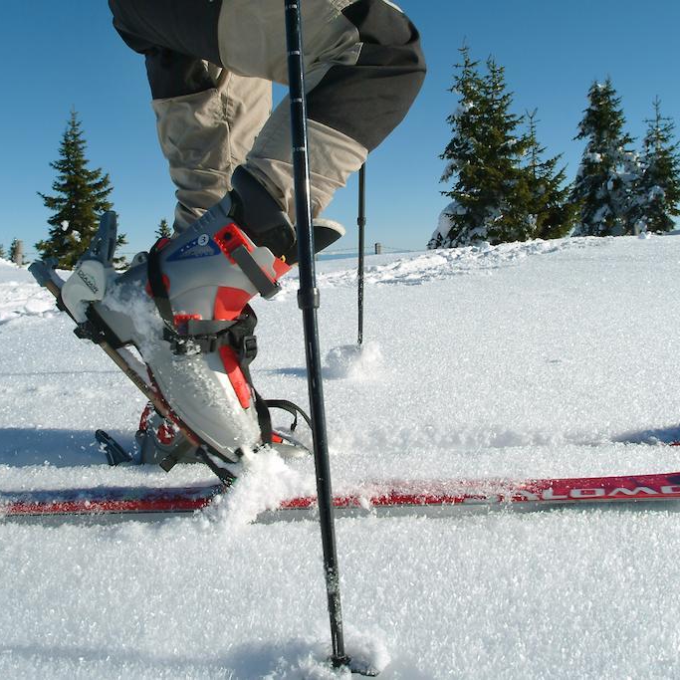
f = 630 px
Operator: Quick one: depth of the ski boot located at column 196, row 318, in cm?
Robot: 64.8 cm.
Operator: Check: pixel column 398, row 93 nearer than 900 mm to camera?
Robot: Yes.
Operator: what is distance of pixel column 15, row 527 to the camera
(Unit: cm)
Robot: 60.7 cm.
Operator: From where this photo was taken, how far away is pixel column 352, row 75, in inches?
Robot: 24.9 in.
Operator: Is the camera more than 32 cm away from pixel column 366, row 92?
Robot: Yes.
